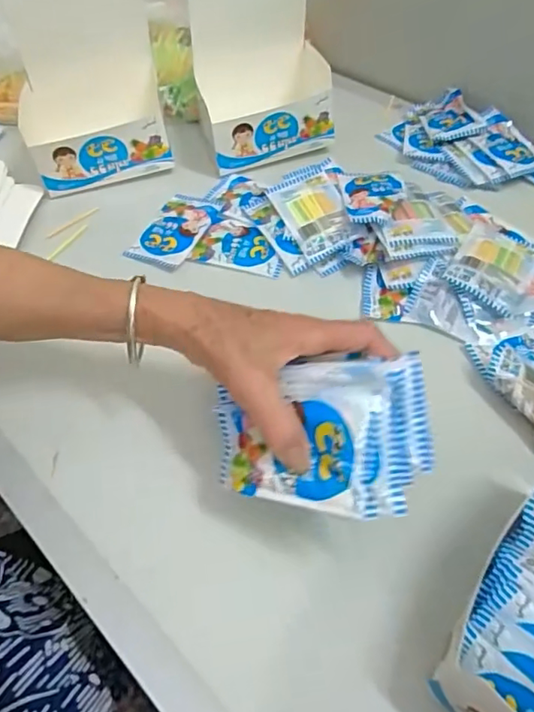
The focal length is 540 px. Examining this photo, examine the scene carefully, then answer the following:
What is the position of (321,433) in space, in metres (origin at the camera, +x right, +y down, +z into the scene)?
(0.029, 0.037, 0.318)

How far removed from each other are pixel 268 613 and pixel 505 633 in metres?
0.13

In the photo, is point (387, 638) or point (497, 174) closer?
point (387, 638)

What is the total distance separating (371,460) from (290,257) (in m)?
0.25

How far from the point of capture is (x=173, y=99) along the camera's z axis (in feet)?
2.06

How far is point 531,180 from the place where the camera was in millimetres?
576

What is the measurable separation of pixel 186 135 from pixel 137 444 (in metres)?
0.42

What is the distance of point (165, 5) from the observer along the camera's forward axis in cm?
64.4

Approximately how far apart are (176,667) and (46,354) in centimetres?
25.2

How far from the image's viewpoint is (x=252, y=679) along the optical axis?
0.36 meters

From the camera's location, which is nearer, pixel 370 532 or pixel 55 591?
pixel 370 532

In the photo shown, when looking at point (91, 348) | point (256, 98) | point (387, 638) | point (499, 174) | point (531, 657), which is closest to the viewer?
point (531, 657)

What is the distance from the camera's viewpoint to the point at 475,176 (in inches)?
22.70

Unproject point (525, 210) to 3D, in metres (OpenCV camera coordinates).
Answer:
(0.273, -0.163, 0.566)

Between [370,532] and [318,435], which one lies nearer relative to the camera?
[318,435]

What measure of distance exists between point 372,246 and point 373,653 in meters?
0.32

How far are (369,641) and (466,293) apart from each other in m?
0.27

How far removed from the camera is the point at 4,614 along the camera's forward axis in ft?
1.35

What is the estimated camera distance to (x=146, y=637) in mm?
366

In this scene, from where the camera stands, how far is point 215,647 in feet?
1.20

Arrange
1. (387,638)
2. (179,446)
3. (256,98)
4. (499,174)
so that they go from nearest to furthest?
(387,638), (179,446), (499,174), (256,98)

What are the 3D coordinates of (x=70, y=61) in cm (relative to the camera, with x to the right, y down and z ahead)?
(-23.8, -36.1, 58.4)

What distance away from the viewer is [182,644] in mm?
365
